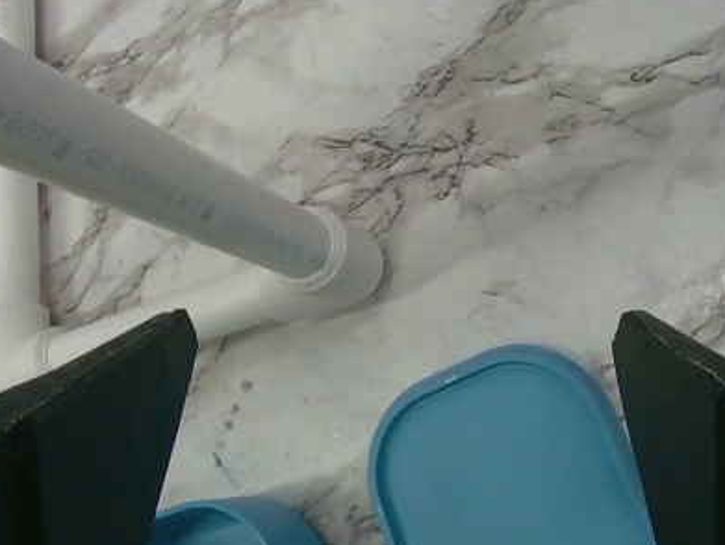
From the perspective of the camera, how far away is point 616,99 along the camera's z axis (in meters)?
0.284

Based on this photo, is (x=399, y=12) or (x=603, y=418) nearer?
(x=603, y=418)

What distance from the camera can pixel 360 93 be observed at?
33.9cm

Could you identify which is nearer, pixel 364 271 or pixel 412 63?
pixel 364 271

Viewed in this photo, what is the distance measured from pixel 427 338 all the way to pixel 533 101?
109 millimetres

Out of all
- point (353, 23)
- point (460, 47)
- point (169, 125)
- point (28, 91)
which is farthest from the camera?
point (169, 125)

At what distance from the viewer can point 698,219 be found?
10.31 inches

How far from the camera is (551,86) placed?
298 millimetres

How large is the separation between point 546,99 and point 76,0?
0.300 metres

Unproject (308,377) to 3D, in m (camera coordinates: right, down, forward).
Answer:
(-0.023, 0.045, 0.323)

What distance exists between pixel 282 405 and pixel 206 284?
2.46 inches

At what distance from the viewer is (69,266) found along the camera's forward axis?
399mm

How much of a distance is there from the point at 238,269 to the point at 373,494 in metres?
0.124

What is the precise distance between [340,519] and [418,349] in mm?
76

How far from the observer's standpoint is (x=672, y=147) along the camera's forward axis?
27.1cm

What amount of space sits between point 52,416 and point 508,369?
0.202m

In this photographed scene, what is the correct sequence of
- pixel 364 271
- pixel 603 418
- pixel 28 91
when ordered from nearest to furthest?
pixel 28 91 < pixel 603 418 < pixel 364 271

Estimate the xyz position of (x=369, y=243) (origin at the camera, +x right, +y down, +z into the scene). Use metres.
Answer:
(0.004, -0.012, 0.298)

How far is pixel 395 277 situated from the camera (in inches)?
12.33

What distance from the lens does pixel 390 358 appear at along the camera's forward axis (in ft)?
1.009

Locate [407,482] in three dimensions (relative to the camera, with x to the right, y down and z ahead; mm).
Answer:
(18, 82, 287)

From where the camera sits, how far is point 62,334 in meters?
0.356

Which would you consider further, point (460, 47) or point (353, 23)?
point (353, 23)
